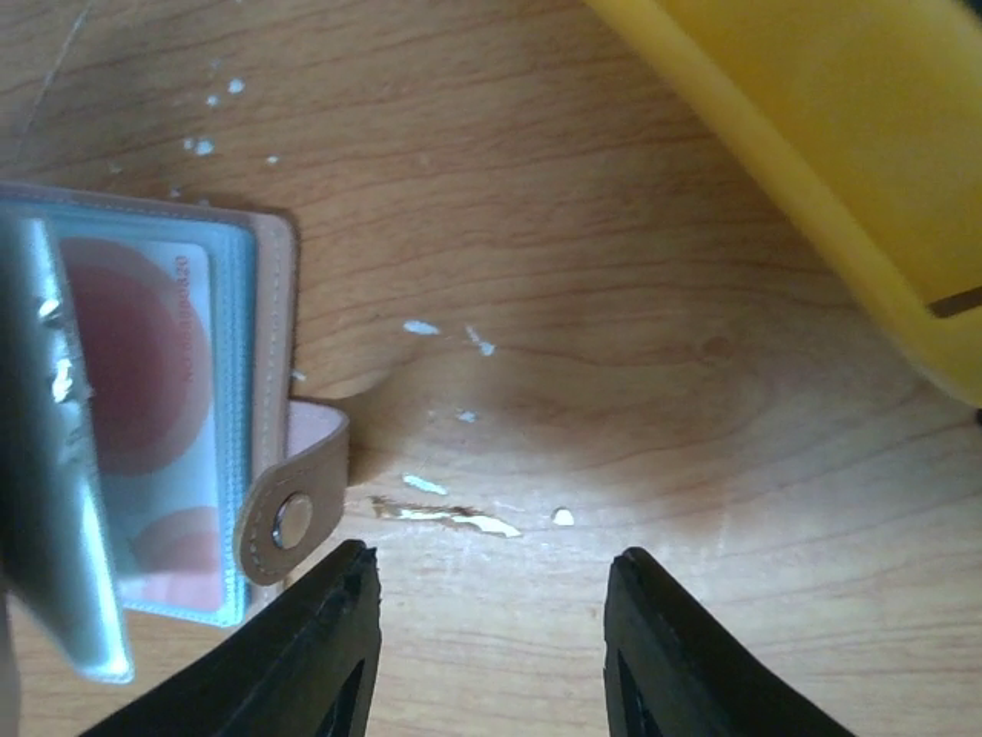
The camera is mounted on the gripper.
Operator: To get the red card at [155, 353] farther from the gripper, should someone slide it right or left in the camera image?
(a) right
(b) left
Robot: (b) left
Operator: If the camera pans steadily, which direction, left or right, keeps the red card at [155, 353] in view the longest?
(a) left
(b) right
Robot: (a) left
